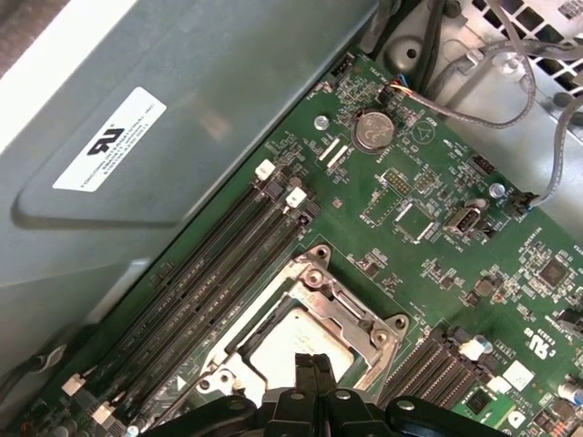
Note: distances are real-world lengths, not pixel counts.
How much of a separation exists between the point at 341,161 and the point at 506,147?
100mm

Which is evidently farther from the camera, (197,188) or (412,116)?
(412,116)

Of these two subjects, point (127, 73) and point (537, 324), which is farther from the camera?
point (537, 324)

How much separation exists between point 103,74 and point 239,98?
2.70 inches

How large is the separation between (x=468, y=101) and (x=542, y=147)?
0.164 feet

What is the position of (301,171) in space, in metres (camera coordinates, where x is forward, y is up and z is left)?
(0.194, 0.027, -0.005)

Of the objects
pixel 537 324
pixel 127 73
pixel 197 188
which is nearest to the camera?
pixel 127 73

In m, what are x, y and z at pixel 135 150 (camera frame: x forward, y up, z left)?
(0.097, 0.019, 0.042)

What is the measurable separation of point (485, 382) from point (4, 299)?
0.204m

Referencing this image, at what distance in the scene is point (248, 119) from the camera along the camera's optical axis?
15.7 cm

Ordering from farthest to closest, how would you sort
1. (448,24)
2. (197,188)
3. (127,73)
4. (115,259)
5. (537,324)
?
(448,24) → (537,324) → (197,188) → (115,259) → (127,73)

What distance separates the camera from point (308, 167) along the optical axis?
19.4 centimetres

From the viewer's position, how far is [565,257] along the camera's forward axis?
0.628 feet

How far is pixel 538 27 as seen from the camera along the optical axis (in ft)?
0.591

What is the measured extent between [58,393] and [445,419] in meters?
0.199

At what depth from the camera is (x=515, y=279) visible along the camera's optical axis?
7.54 inches

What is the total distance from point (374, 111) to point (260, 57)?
3.43 inches

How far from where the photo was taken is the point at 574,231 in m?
0.206

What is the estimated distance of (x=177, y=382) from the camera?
0.629 ft

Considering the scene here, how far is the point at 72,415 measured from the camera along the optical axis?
7.60 inches

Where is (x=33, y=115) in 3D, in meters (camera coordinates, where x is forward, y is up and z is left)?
(0.046, 0.014, 0.033)

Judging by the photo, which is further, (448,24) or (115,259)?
(448,24)

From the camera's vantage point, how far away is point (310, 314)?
0.185 meters
